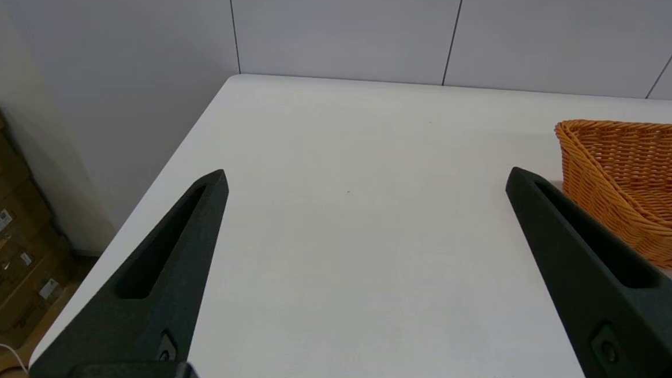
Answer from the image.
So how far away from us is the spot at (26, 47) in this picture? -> 28.0 in.
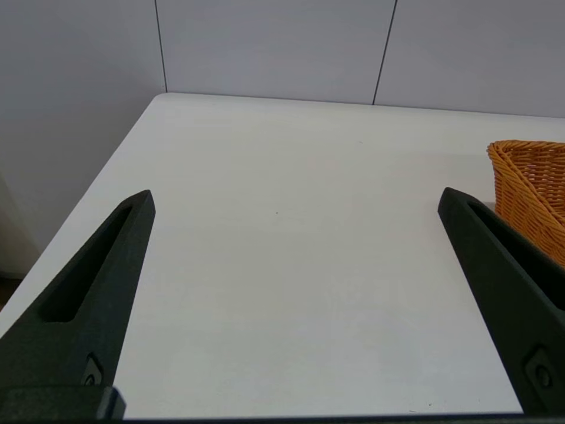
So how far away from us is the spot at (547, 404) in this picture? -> 3.0 in.
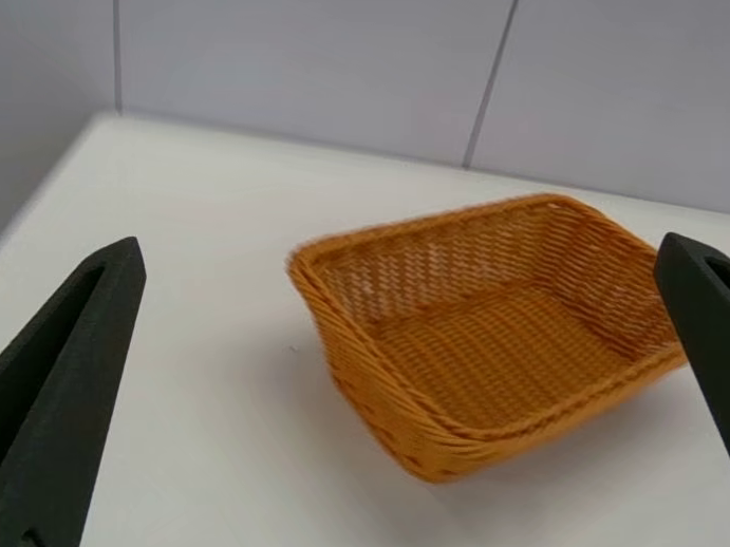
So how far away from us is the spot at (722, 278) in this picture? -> 4.3 in.
